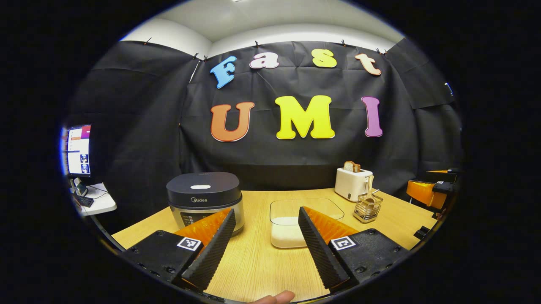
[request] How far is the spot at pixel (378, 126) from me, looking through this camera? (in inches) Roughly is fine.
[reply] 23
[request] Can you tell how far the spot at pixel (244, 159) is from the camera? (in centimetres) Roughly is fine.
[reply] 76
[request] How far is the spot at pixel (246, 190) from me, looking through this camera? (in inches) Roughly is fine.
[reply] 31
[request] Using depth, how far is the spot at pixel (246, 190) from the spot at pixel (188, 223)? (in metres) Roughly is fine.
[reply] 0.57
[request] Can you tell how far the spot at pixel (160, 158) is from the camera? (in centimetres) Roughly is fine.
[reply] 69
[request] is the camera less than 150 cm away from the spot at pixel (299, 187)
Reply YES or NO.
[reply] YES
